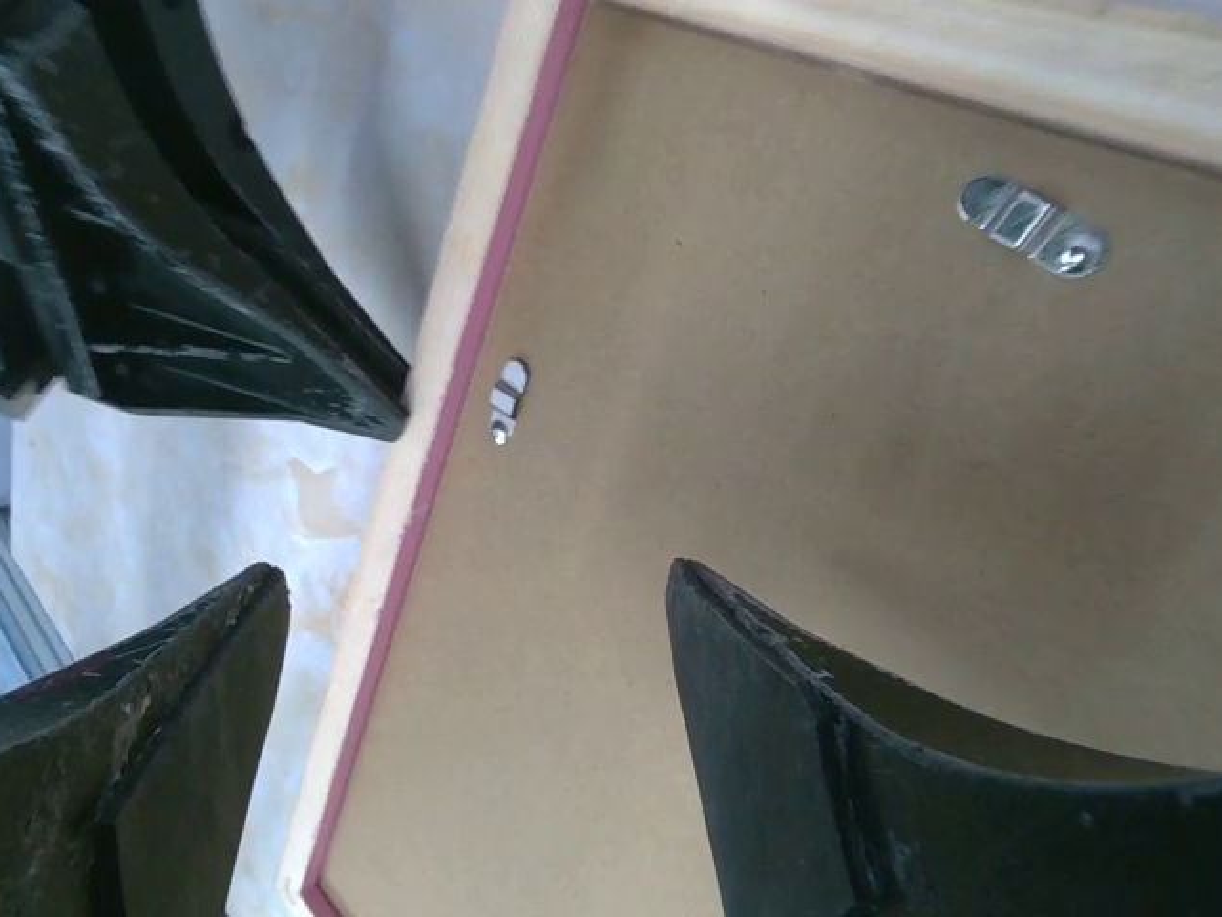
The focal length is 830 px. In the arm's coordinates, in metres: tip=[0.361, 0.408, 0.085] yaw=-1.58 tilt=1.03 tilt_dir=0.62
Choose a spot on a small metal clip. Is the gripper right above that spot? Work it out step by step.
Small metal clip: at (1007, 211)
Going straight down, the gripper lands at: (649, 537)
Offset right in the image: about 0.069 m
Offset up in the image: about 0.064 m
Image right, in the arm's axes = (cos(yaw), sin(yaw)) = (cos(-1.58), sin(-1.58)) = (-0.009, -1.000)
Image up, in the arm's axes = (-sin(yaw), cos(yaw)) = (1.000, -0.009)
Move = offset right * image right + offset up * image up = 0.069 * (-0.009, -1.000) + 0.064 * (1.000, -0.009) = (0.063, -0.070) m
Goal = tip + move = (0.361, 0.408) + (0.063, -0.070) = (0.424, 0.338) m
Length of the move = sqrt(0.063^2 + (-0.070)^2) = 0.094 m
Lined up (within 0.02 m)? 0.094 >= 0.02, so no
